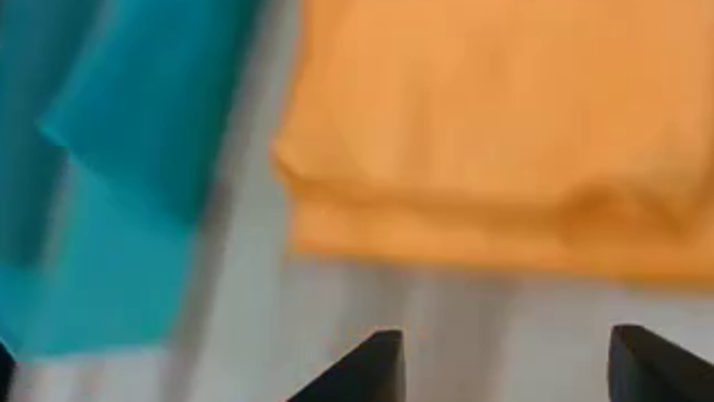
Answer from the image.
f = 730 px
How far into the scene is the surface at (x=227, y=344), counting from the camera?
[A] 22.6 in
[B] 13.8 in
[B] 13.8 in
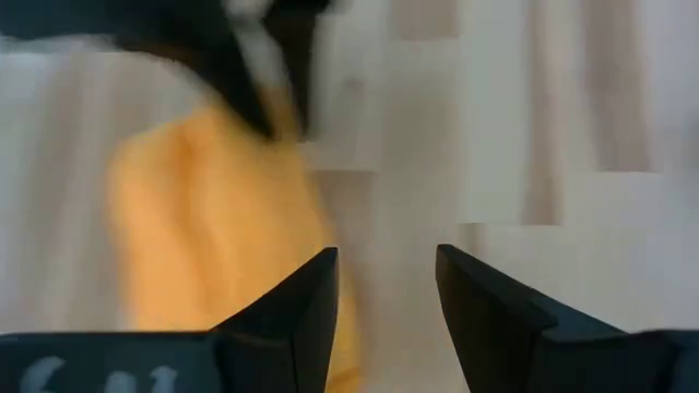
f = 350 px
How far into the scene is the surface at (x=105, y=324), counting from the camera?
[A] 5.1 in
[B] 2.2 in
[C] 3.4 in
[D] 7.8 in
[D] 7.8 in
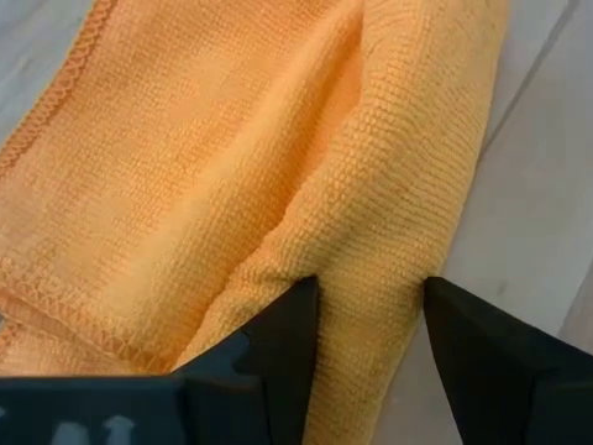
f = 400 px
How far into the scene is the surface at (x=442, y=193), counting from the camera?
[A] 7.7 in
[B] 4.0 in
[B] 4.0 in
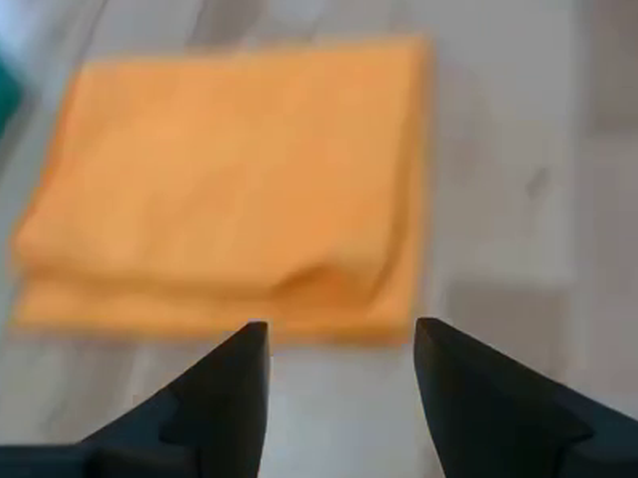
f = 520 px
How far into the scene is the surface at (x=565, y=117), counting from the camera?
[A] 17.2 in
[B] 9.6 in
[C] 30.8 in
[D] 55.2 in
[B] 9.6 in
